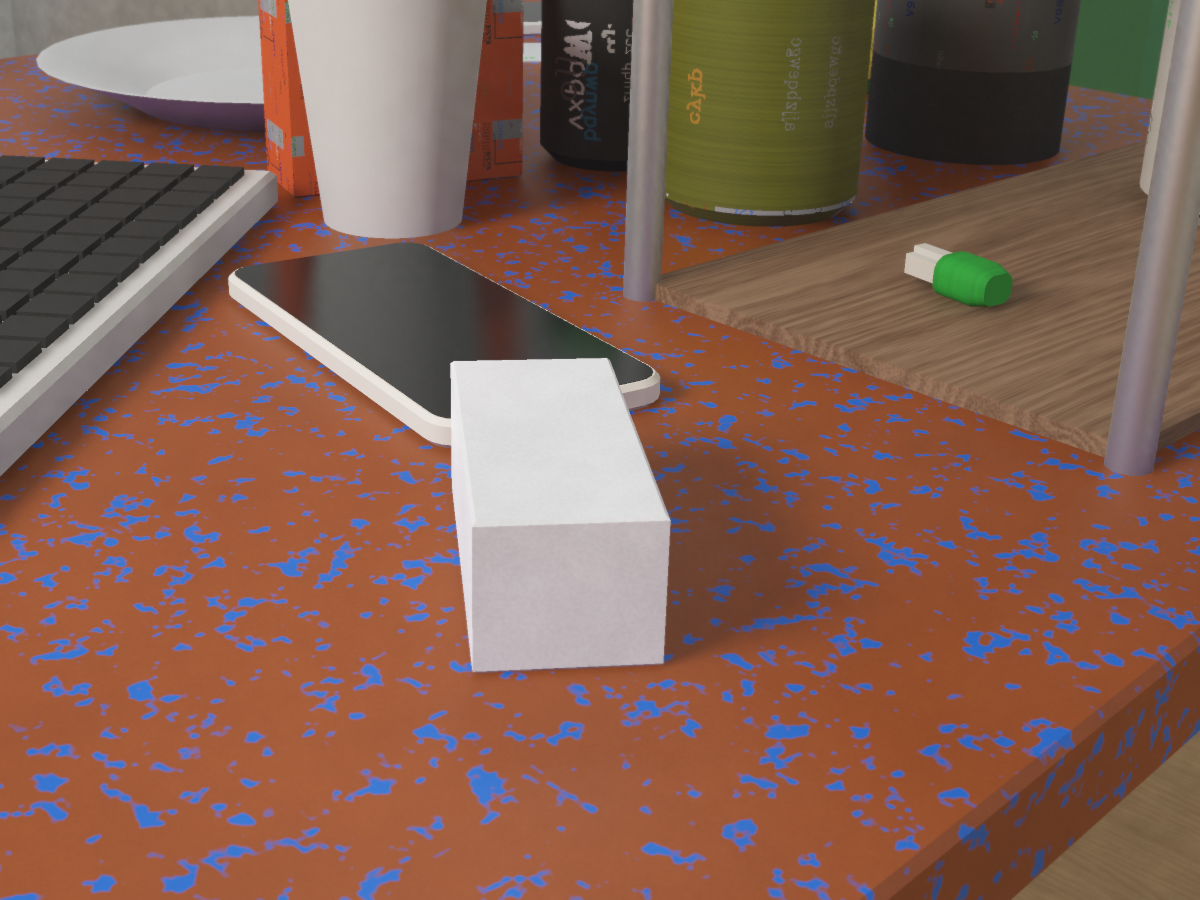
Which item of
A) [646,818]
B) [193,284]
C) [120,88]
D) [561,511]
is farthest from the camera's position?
[120,88]

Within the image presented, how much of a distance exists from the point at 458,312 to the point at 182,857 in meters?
0.25

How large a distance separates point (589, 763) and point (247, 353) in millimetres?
226

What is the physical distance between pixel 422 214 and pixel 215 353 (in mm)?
132

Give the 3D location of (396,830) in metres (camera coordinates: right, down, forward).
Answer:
(-0.034, 0.064, 0.275)

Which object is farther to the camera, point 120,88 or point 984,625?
point 120,88

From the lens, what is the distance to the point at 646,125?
508mm

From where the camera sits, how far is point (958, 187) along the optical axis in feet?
2.22

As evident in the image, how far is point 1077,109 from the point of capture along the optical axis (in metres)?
0.83

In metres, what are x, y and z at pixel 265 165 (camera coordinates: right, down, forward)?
(-0.138, -0.118, 0.678)

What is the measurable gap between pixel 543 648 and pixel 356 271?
0.775 feet

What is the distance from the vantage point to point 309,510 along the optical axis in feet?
1.26

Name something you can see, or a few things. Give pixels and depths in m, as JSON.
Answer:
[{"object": "box", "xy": [555, 518], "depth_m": 0.310}]

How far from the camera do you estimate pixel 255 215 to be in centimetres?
59.3

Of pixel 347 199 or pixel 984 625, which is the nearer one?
pixel 984 625

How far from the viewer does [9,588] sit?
347 millimetres

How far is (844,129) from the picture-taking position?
606mm

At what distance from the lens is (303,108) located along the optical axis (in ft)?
2.04
